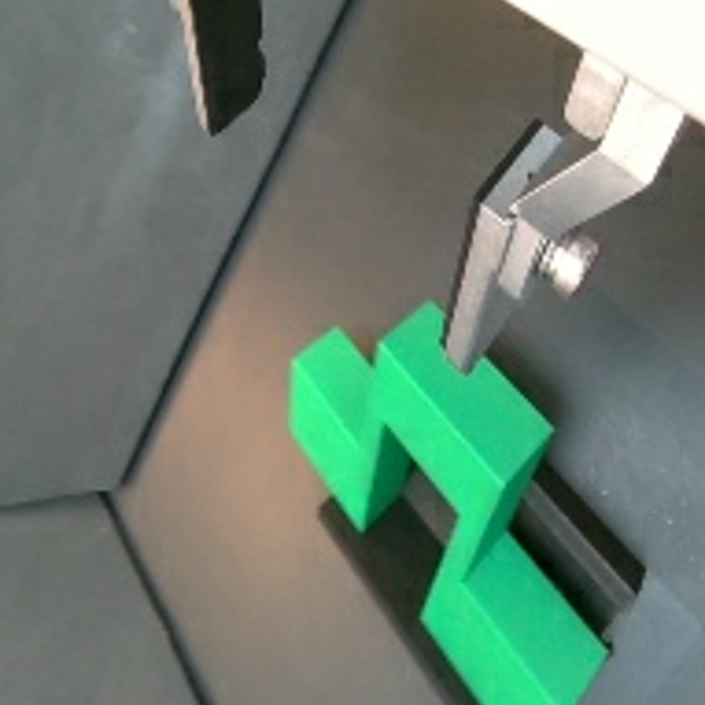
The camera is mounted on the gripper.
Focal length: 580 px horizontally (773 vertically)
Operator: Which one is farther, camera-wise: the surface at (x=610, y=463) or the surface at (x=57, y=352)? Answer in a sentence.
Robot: Of the two, the surface at (x=610, y=463) and the surface at (x=57, y=352), the farther is the surface at (x=57, y=352).
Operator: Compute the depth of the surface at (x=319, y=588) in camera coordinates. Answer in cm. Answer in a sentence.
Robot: From the lens, the surface at (x=319, y=588) is about 33.8 cm away.
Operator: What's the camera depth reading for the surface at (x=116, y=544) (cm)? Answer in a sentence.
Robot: The camera sees the surface at (x=116, y=544) at a depth of 41.5 cm.
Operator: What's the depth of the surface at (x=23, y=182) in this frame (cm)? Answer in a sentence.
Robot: The distance between the lens and the surface at (x=23, y=182) is 35.4 cm.
